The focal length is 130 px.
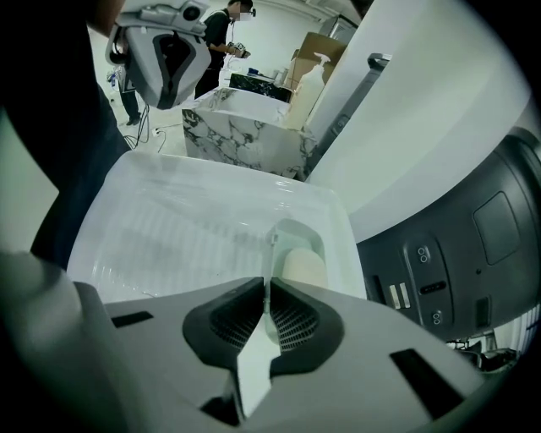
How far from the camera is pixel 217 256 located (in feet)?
0.615

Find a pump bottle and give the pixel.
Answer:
(305, 90)

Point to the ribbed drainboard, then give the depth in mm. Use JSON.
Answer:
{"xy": [168, 227], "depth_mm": 168}

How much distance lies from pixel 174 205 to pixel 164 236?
0.051 m

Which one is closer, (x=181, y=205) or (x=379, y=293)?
(x=181, y=205)

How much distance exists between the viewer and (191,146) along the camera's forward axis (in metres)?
0.393

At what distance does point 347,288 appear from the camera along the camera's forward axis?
0.169m

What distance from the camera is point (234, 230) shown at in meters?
0.214

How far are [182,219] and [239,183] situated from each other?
0.368ft

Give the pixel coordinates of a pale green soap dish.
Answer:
(298,248)

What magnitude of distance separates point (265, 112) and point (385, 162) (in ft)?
2.303

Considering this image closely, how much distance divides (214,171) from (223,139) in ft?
0.876

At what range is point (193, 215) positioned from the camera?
19.2 cm

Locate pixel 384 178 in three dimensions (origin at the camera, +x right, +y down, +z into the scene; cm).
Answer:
(19.7, -6.4, 17.4)

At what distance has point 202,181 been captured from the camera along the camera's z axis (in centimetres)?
19.2

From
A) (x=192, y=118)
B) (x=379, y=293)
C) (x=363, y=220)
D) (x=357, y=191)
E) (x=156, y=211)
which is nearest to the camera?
(x=156, y=211)

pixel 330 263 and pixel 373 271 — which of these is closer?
pixel 330 263

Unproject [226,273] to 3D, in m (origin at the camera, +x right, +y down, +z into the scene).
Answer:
(-0.067, 0.090, 0.181)

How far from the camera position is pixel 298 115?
0.391 metres

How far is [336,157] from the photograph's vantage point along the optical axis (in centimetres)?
30.0
